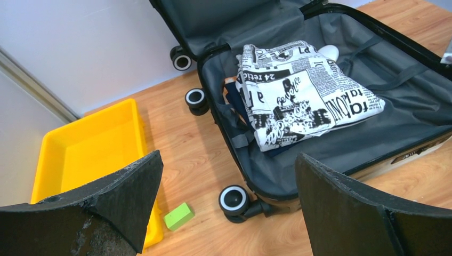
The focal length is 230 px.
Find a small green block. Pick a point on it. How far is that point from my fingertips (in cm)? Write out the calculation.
Where the fingertips would meet: pixel (228, 157), depth: about 14.9 cm
Small green block: pixel (181, 214), depth: about 42.9 cm
Ahead = object depth - fingertip depth = 42.9 - 14.9 = 28.0 cm
Right of the fingertips: about -9.0 cm
Down from the fingertips: about 14.0 cm
Total distance = sqrt(ahead^2 + right^2 + down^2) = sqrt(28.0^2 + (-9.0)^2 + 14.0^2) = 32.6 cm
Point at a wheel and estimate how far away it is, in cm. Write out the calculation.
Position in the image: (234, 197)
Edge pixels: (225, 187), (242, 213)
Size in pixels = sqrt((242 - 225)^2 + (213 - 187)^2) = 31 px
Actual size: about 5.3 cm
Depth = focal length * actual size / size in pixels = 230 * 5.3 / 31 = 39.3 cm
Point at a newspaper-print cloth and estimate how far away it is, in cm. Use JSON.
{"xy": [305, 101], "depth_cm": 43.4}
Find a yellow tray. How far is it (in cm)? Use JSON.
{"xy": [93, 146], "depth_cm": 60.5}
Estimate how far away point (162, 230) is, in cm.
44.3
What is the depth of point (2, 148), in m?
0.462
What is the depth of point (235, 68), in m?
0.589
